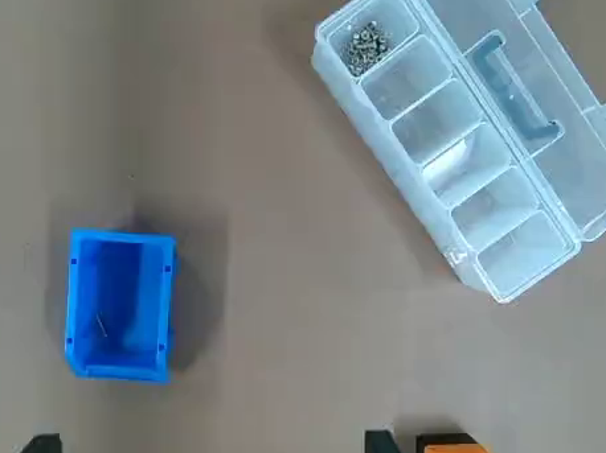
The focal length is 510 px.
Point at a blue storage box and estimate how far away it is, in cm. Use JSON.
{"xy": [119, 272], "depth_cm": 63.7}
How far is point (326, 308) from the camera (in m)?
0.642
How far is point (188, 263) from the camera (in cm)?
63.6
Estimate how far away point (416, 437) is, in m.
0.653
